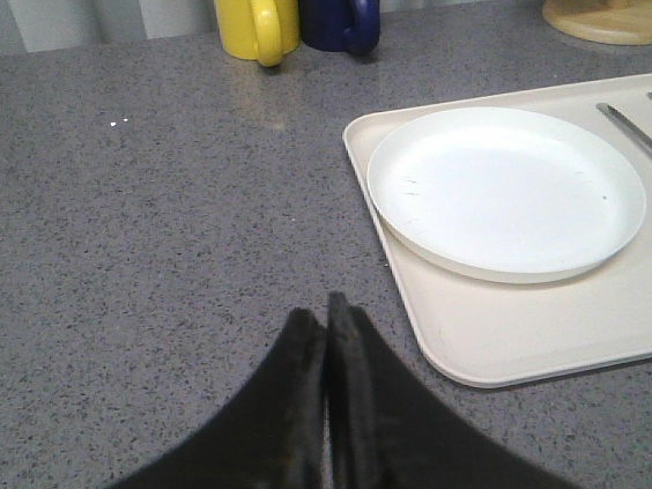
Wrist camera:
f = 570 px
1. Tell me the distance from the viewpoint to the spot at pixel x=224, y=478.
About 63 mm
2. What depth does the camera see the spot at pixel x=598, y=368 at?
About 306 mm
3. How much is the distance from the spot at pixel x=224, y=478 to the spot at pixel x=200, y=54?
About 603 mm
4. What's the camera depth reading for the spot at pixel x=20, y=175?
About 460 mm
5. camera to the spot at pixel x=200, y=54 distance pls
About 606 mm
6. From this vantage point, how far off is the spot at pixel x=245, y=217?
About 408 mm
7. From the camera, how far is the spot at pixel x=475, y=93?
About 519 mm
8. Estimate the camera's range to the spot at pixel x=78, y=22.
About 633 mm
